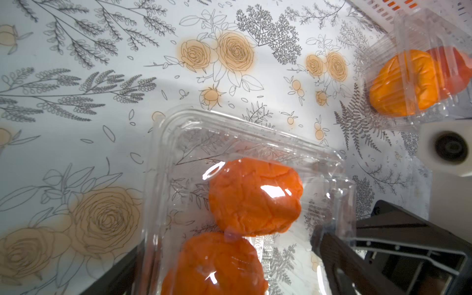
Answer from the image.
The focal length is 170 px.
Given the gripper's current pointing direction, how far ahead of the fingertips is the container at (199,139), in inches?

2.7

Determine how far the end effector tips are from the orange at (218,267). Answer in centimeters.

2.1

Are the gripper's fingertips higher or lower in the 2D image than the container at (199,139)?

lower

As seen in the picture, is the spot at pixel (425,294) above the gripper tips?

no

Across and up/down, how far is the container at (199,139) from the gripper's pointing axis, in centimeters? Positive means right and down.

-3.4, -2.8

